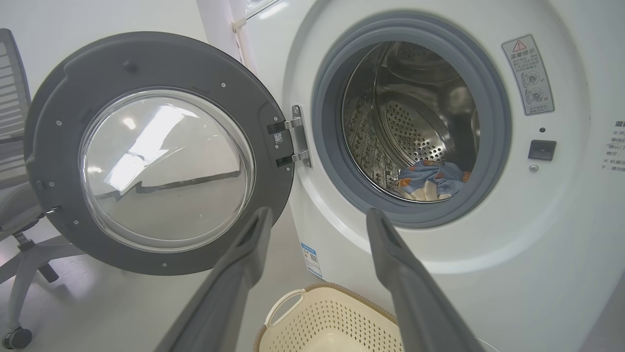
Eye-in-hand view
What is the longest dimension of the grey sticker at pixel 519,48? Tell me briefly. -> The longest measurement of the grey sticker at pixel 519,48 is around 81 millimeters.
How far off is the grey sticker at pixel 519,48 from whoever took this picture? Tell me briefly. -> In this image, the depth of the grey sticker at pixel 519,48 is roughly 230 millimeters.
